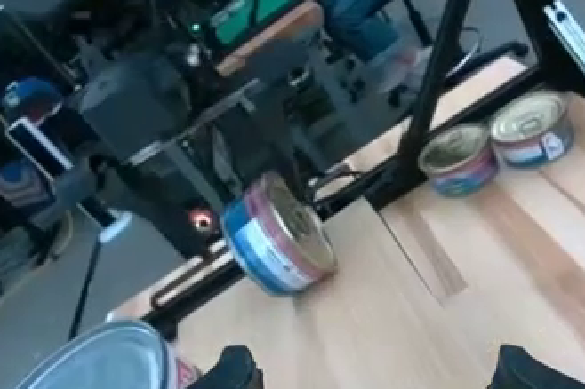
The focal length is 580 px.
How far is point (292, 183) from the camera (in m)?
0.396
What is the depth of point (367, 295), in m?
0.394
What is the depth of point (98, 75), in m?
0.318
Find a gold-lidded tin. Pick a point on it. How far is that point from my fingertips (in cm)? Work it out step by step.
Where the fingertips would meet: pixel (375, 380), depth ≈ 11.0 cm
Gold-lidded tin: pixel (532, 128), depth ≈ 61.1 cm
Ahead = object depth - fingertip depth = 61.1 - 11.0 = 50.1 cm
Right of the fingertips ≈ 21.4 cm
Down from the fingertips ≈ -18.0 cm
Total distance = √(ahead² + right² + down²) = √(50.1² + 21.4² + (-18.0)²) = 57.4 cm
